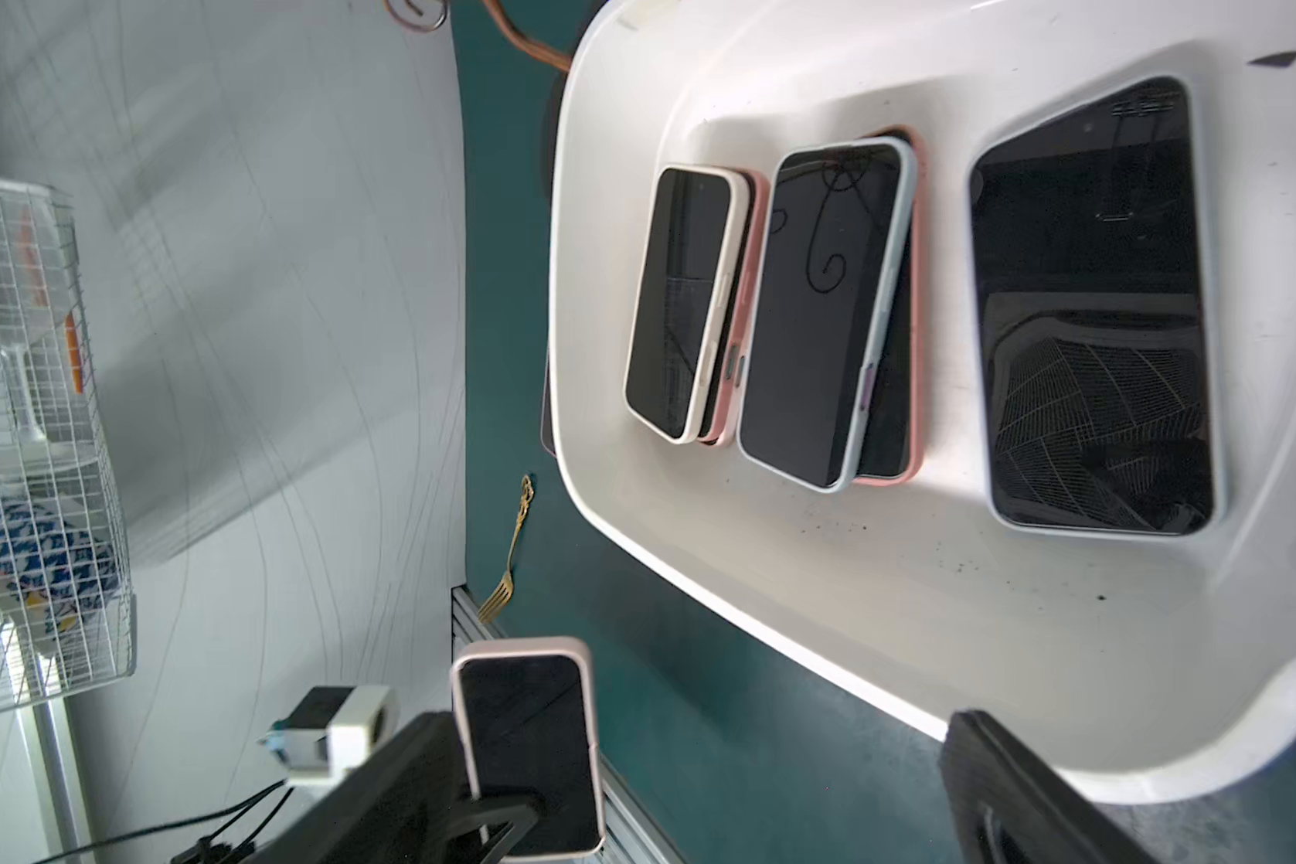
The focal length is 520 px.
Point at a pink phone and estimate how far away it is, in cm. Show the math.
Pixel: (522, 681)
Edges: (518, 638), (536, 858)
Apparent size = √((536 − 518)² + (858 − 638)²) = 221 px
True size ≈ 13.0 cm
Depth = focal length × true size / apparent size = 520 × 13.0 / 221 = 30.6 cm
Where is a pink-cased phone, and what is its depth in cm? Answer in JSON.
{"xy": [722, 426], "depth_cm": 32.2}
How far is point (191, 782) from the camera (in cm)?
62.4
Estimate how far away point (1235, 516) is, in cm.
17.4
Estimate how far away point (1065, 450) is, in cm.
19.7
